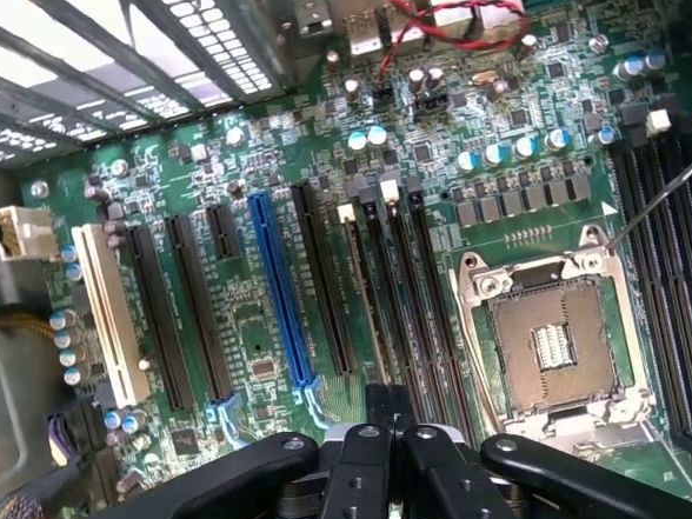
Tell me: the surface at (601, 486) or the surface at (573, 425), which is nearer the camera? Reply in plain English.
The surface at (601, 486) sits closer.
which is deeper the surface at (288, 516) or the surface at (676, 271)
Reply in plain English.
The surface at (676, 271), I'd say.
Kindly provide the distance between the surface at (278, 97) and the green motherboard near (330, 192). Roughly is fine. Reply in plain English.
The distance is about 5 cm.
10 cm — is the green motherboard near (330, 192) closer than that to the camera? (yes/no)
no
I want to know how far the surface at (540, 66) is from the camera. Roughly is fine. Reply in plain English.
Somewhere near 21 cm.
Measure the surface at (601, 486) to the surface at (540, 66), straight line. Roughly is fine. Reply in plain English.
18 cm
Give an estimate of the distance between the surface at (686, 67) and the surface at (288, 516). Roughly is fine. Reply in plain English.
Somewhere around 24 cm.
